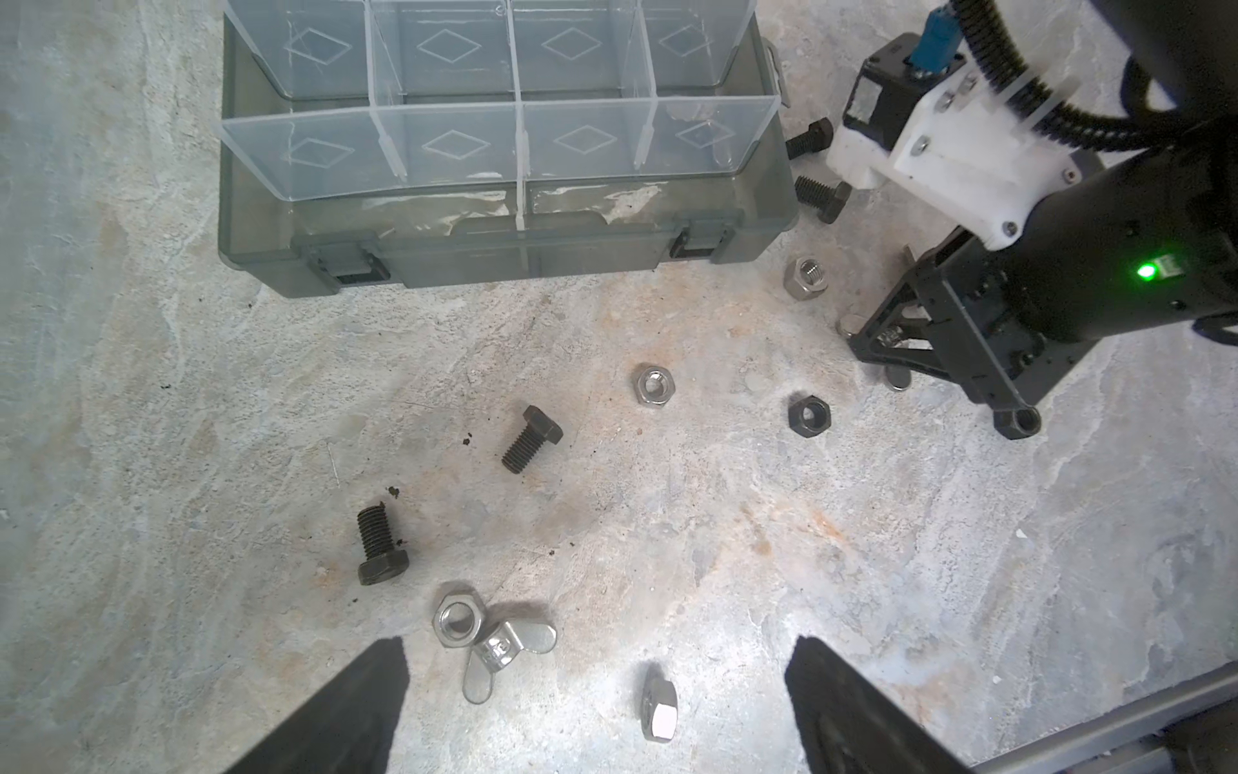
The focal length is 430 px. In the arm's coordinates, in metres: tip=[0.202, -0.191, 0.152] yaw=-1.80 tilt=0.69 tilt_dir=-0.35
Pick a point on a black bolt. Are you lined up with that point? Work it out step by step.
Black bolt: at (539, 431)
Going straight down, the gripper lands at: (565, 573)
Gap right in the picture ≈ -0.016 m
Gap up in the picture ≈ 0.070 m
Picture right, in the arm's axes = (cos(yaw), sin(yaw)) = (cos(-1.80), sin(-1.80)) = (-0.227, -0.974)
Picture up, in the arm's axes = (-sin(yaw), cos(yaw)) = (0.974, -0.227)
Move = gap right × picture right + gap up × picture up = -0.016 × (-0.227, -0.974) + 0.070 × (0.974, -0.227) = (0.072, 0.000) m
Target = tip + move = (0.202, -0.191) + (0.072, 0.000) = (0.274, -0.191) m
Length of the move = √(0.072² + 0.000²) = 0.072 m
Lined up (within 0.02 m)? 0.072 ≥ 0.02, so no
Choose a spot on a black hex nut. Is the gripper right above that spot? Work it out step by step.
Black hex nut: at (810, 412)
Going straight down, the gripper lands at: (565, 573)
Gap right in the picture ≈ 0.151 m
Gap up in the picture ≈ 0.088 m
Picture right, in the arm's axes = (cos(yaw), sin(yaw)) = (cos(-1.80), sin(-1.80)) = (-0.227, -0.974)
Picture up, in the arm's axes = (-sin(yaw), cos(yaw)) = (0.974, -0.227)
Move = gap right × picture right + gap up × picture up = 0.151 × (-0.227, -0.974) + 0.088 × (0.974, -0.227) = (0.051, -0.167) m
Target = tip + move = (0.202, -0.191) + (0.051, -0.167) = (0.253, -0.358) m
Length of the move = √(0.051² + (-0.167)²) = 0.175 m
Lined up (within 0.02 m)? 0.175 ≥ 0.02, so no
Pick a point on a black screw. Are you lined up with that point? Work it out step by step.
Black screw: at (814, 140)
Going straight down, the gripper lands at: (565, 573)
Gap right in the picture ≈ 0.167 m
Gap up in the picture ≈ 0.265 m
Picture right, in the arm's axes = (cos(yaw), sin(yaw)) = (cos(-1.80), sin(-1.80)) = (-0.227, -0.974)
Picture up, in the arm's axes = (-sin(yaw), cos(yaw)) = (0.974, -0.227)
Move = gap right × picture right + gap up × picture up = 0.167 × (-0.227, -0.974) + 0.265 × (0.974, -0.227) = (0.220, -0.223) m
Target = tip + move = (0.202, -0.191) + (0.220, -0.223) = (0.422, -0.414) m
Length of the move = √(0.220² + (-0.223)²) = 0.313 m
Lined up (within 0.02 m)? 0.313 ≥ 0.02, so no
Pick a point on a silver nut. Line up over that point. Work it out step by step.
Silver nut: at (806, 283)
Going straight down, the gripper lands at: (565, 573)
Gap right in the picture ≈ 0.150 m
Gap up in the picture ≈ 0.163 m
Picture right, in the arm's axes = (cos(yaw), sin(yaw)) = (cos(-1.80), sin(-1.80)) = (-0.227, -0.974)
Picture up, in the arm's axes = (-sin(yaw), cos(yaw)) = (0.974, -0.227)
Move = gap right × picture right + gap up × picture up = 0.150 × (-0.227, -0.974) + 0.163 × (0.974, -0.227) = (0.125, -0.183) m
Target = tip + move = (0.202, -0.191) + (0.125, -0.183) = (0.327, -0.374) m
Length of the move = √(0.125² + (-0.183)²) = 0.222 m
Already lined up (within 0.02 m)? 0.222 ≥ 0.02, so no
